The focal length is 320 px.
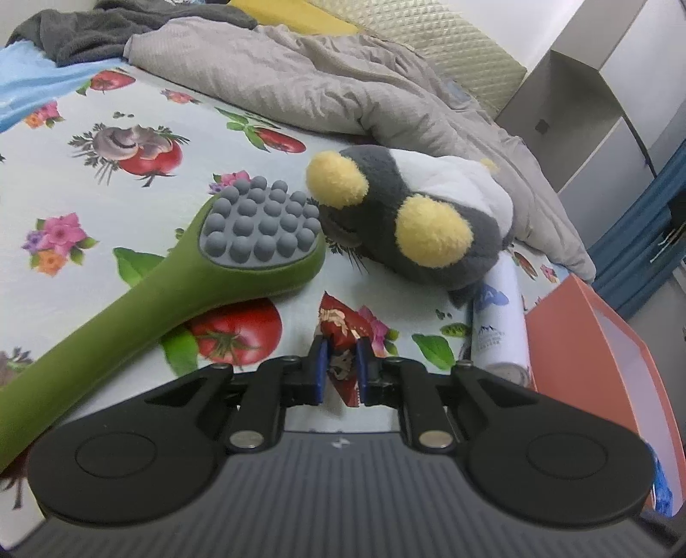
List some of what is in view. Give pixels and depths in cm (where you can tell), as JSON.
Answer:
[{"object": "plush penguin", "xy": [410, 224], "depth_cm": 22.1}, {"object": "orange box", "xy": [600, 343], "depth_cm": 21.7}, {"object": "green massage brush", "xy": [181, 283], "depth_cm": 17.2}, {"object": "flowered sheet", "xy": [65, 172]}, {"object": "crinkled red wrapper", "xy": [343, 330], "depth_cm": 14.9}, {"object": "white spray can", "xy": [499, 327], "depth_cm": 27.7}]

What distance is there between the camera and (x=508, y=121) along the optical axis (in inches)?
67.33

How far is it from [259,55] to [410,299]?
474 mm

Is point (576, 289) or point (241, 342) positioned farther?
point (576, 289)

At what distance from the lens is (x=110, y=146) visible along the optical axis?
0.24 m

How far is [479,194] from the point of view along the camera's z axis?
302 millimetres

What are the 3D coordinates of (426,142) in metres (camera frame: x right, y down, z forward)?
(0.136, -0.203, 0.478)

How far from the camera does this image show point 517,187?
1.845ft

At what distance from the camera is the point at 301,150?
384mm

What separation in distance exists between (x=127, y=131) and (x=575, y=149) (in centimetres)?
216.0

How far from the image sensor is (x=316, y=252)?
23.7cm

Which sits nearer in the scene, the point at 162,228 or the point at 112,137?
the point at 162,228

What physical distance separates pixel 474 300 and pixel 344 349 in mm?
253

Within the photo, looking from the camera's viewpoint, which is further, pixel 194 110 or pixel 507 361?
pixel 194 110

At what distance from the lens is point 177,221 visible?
23.4 cm

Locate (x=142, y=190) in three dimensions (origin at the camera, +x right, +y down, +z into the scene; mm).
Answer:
(-171, -67, 231)

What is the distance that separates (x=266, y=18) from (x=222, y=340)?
146.3cm

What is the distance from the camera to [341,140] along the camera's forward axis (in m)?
0.47
